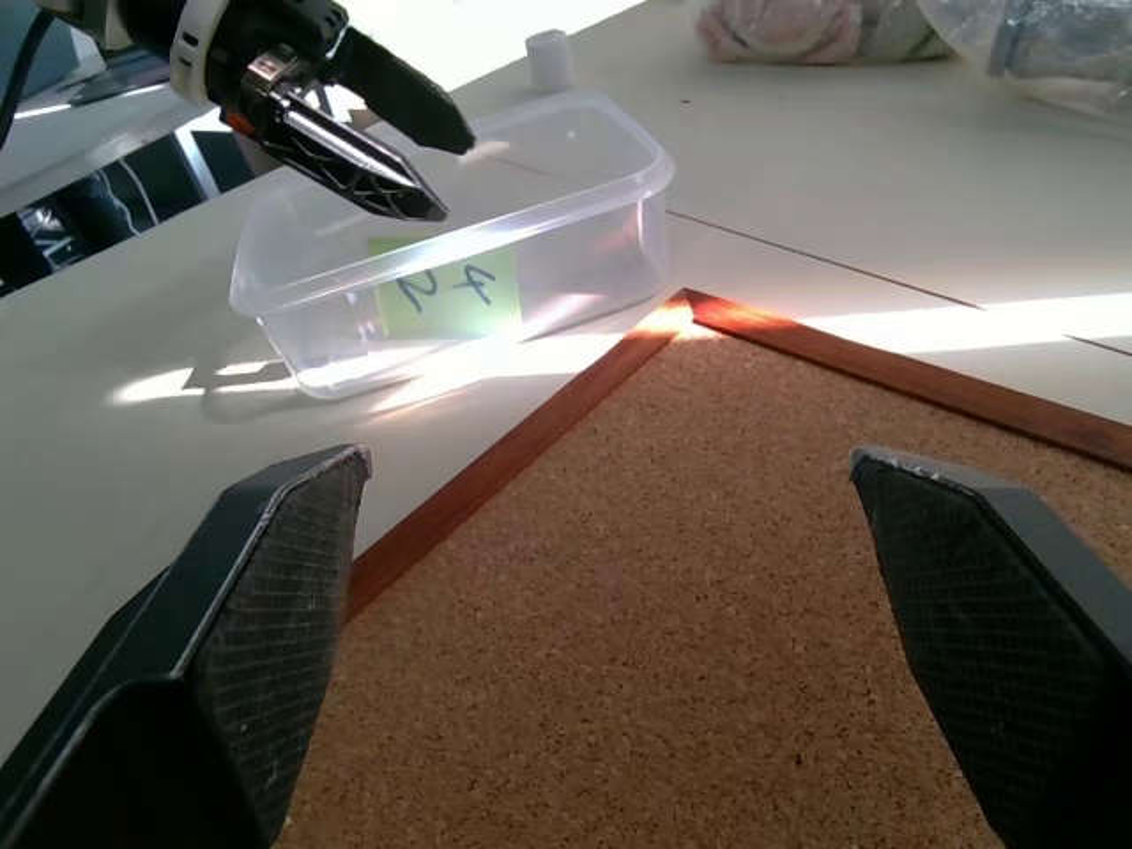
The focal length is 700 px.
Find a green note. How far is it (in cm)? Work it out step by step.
Location: (466, 299)
Edge pixels: (384, 325), (516, 285)
Size in the image = √((516 − 384)² + (325 − 285)²) = 138 px
True size ≈ 6.1 cm
Distance from the camera = focal length × true size / size in the image = 700 × 6.1 / 138 = 30.9 cm
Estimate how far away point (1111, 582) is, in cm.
6.2
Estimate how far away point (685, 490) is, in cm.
23.6
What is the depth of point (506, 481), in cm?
25.7
